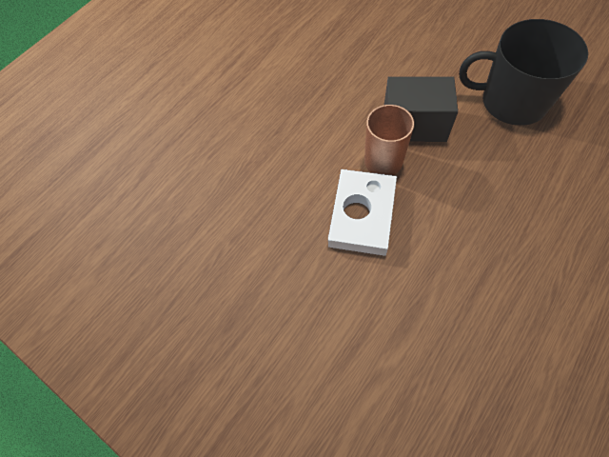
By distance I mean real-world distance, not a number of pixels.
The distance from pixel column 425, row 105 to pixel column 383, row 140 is 9 cm.
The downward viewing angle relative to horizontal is 64°.
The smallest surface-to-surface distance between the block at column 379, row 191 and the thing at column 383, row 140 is 1 cm.
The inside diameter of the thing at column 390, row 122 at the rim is 5 cm.
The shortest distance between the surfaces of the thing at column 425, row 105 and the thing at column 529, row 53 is 2 cm.
